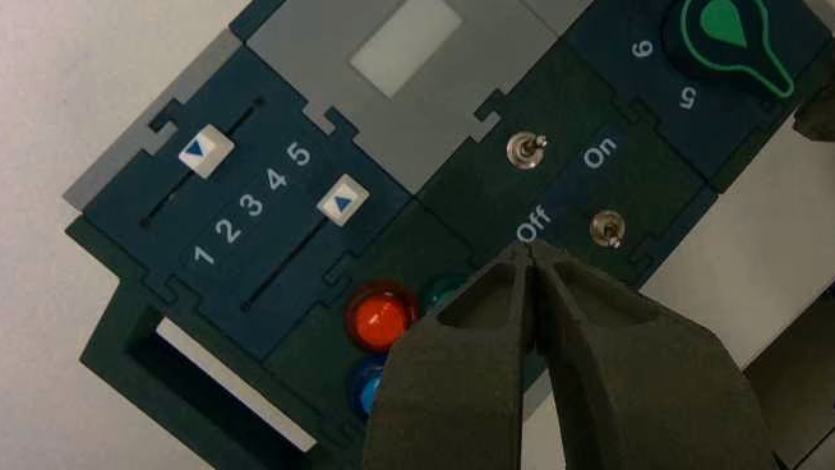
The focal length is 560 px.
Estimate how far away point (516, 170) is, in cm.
25.4
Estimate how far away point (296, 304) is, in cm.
24.2
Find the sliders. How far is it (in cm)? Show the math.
Location: (207, 151)
Edge pixels: (190, 169), (222, 133)
Apparent span = √((222 - 190)² + (169 - 133)²) = 48 px
Real span ≈ 1.9 cm
Distance = focal length × real span / apparent span = 560 × 1.9 / 48 = 22.2 cm
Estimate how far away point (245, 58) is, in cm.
23.8
